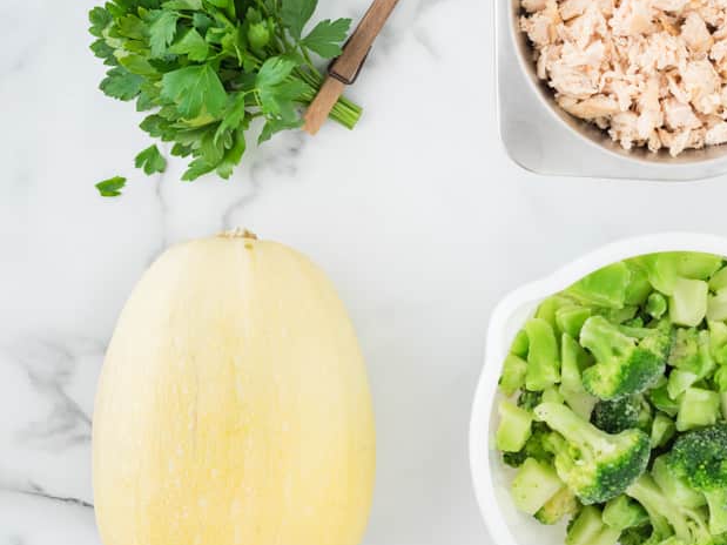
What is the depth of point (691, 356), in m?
0.843
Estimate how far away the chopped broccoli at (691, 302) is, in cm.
84.6
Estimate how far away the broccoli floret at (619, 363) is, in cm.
82.5
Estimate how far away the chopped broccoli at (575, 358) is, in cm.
84.0
